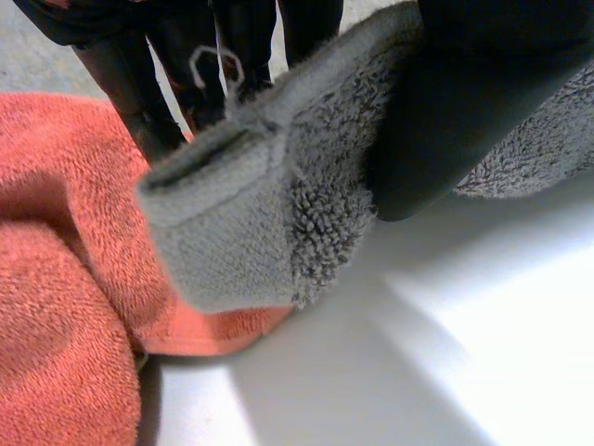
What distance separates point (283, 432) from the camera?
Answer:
6.1 in
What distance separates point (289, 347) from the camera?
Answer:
7.2 in
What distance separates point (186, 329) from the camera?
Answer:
7.6 in
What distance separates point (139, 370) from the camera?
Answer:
8.1 in
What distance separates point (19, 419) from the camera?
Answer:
6.1 in
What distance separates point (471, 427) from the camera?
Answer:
5.1 in
